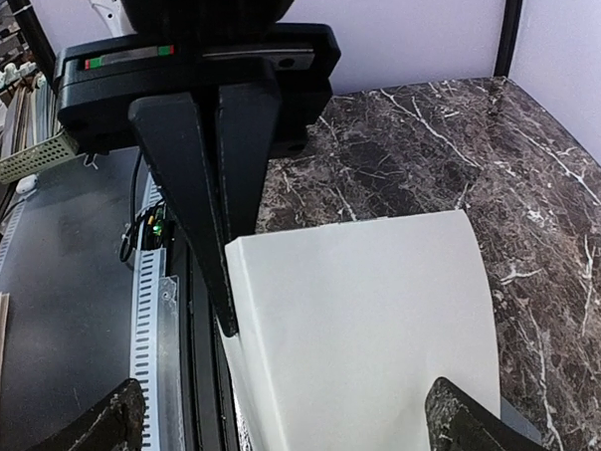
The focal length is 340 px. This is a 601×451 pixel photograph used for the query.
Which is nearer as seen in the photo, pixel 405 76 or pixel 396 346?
pixel 396 346

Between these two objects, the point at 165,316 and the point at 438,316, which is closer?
the point at 438,316

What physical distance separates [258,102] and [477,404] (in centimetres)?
10.7

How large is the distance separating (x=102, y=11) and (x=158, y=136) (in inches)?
15.18

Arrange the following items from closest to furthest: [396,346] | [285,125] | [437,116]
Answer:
[396,346] → [285,125] → [437,116]

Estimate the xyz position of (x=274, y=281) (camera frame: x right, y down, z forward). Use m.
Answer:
(-0.007, 0.014, 0.086)

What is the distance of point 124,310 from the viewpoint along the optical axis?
1.321 feet

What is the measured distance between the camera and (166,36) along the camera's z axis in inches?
3.55

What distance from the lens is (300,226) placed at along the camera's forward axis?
0.463m

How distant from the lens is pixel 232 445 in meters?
0.294

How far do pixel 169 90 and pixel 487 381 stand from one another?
0.143 metres

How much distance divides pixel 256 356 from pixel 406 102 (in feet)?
2.150

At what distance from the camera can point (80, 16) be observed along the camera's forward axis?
45.7 cm

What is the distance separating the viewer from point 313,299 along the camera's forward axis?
0.088 m

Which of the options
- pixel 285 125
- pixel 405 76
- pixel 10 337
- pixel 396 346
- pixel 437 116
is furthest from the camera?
pixel 405 76

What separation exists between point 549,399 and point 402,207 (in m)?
0.318

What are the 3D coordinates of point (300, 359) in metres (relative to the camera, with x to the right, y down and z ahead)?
(0.000, 0.035, 0.084)

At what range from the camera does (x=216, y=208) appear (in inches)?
3.92

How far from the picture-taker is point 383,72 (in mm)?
698

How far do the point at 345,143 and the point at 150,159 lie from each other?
50.3cm

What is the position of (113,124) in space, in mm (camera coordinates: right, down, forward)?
(-61, -34, 98)

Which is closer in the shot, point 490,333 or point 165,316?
point 490,333

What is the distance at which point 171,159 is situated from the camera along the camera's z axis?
9.3 centimetres
